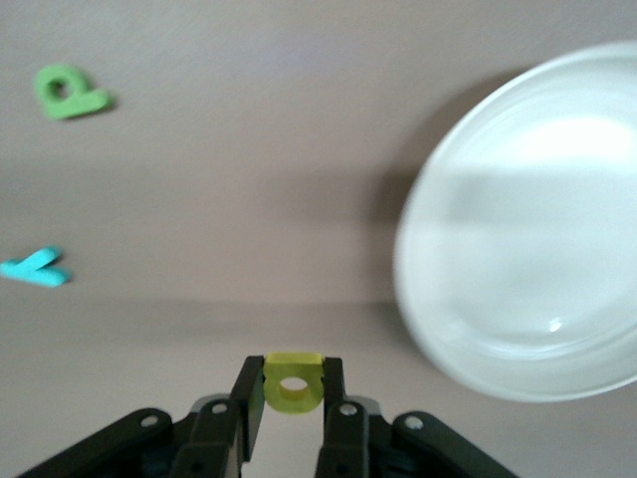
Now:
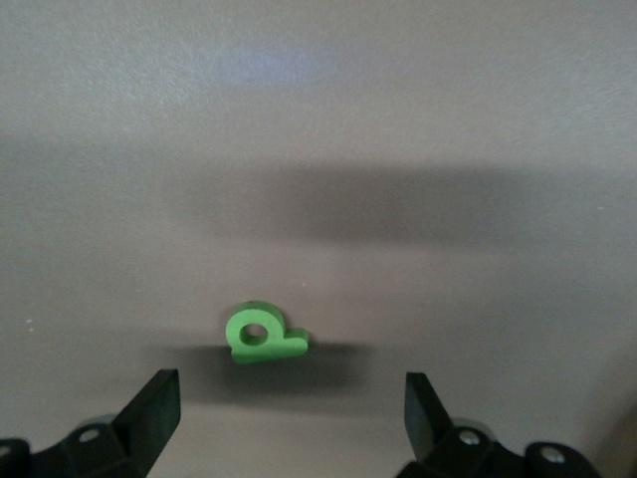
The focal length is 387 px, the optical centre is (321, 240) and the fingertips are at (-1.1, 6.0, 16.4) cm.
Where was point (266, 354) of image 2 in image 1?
[70, 109]
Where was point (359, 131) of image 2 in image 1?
out of view
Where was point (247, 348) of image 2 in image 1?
[53, 105]
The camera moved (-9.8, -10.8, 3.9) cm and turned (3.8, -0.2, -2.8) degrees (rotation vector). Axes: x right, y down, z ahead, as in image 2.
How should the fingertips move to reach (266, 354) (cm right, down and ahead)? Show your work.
In image 1: (70, 109)
Lens distortion: small
With the camera's turn undone = (70, 109) rotated by (-3.8, 0.2, 2.8) degrees = (83, 126)
Parallax in y = 126 − 354 = -228 px
Pixels from centre = 126 − 240 = -114 px
Depth = (focal length × move down − pixels from centre × move ahead) / parallax = (387 × (-10.8) − (-114) × 3.9) / (-228) = (-4179.6 − (-444.6)) / (-228) = -3735 / (-228) = 16.4 cm
Right of the camera = (x − centre x) × depth / focal length = (266 − 321) × 16.4 / 387 = -2.3 cm
Down from the camera = (y − centre y) × depth / focal length = (354 − 240) × 16.4 / 387 = 4.8 cm
Offset = (right, down, depth) − fingertips = (-2.3, 4.8, 16.4) − (-1.1, 6.0, 16.4) = (-1.2, -1.2, 0.0) cm
Is that point where the fingertips would close? maybe
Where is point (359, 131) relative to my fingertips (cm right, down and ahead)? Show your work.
In image 1: out of view, so can't triangulate
Estimated depth ≈ 14.5 cm
Right of the camera = (x − centre x) × depth / focal length = (359 − 321) × 14.5 / 387 = 1.4 cm
Down from the camera = (y − centre y) × depth / focal length = (131 − 240) × 14.5 / 387 = -4.1 cm
Offset = (right, down, depth) − fingertips = (1.4, -4.1, 14.5) − (-1.1, 6.0, 16.4) = (2.5, -10.1, -1.9) cm
Is that point where the fingertips would close? no
